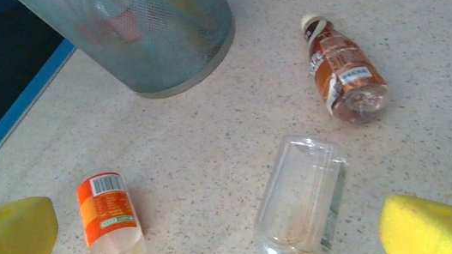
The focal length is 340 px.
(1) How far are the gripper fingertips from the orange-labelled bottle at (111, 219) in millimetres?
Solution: 302
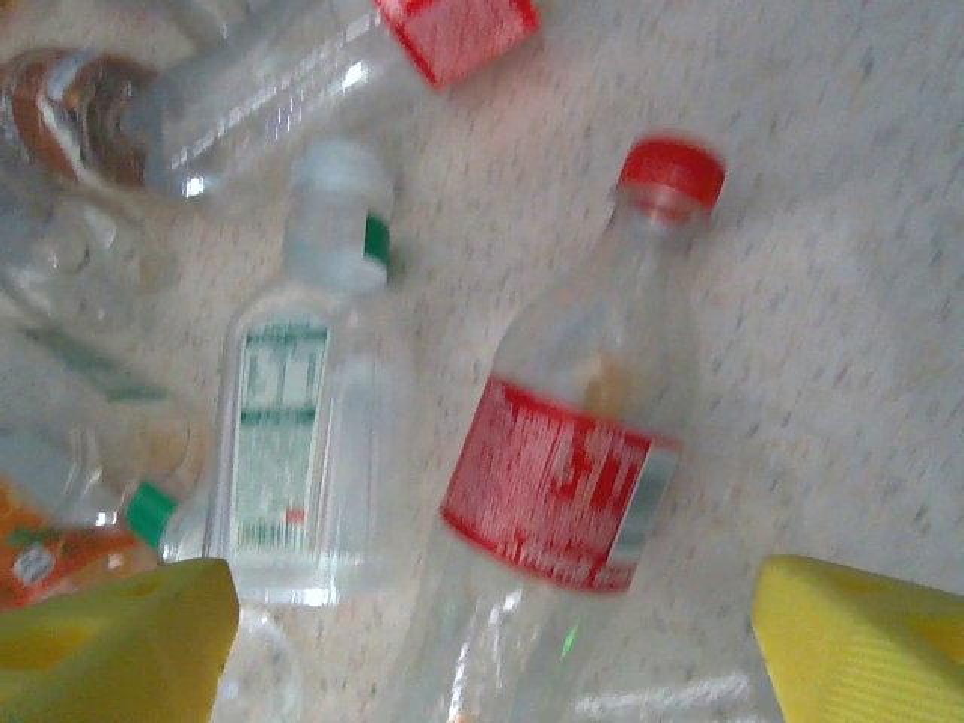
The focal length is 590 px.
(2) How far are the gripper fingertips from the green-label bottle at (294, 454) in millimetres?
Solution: 105
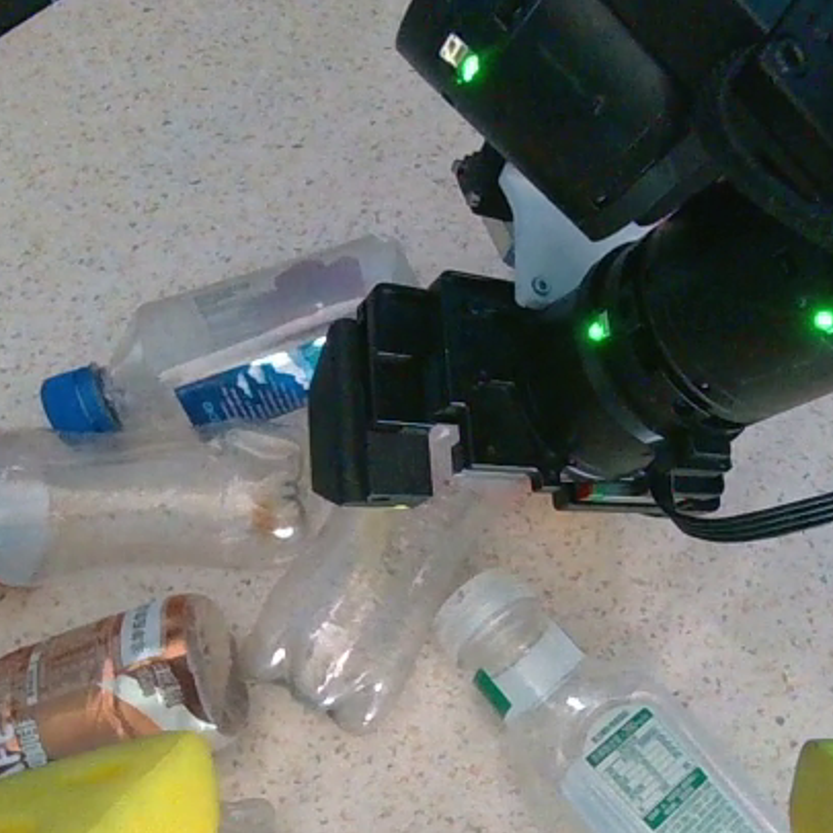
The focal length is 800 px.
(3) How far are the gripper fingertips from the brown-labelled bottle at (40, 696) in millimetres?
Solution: 228
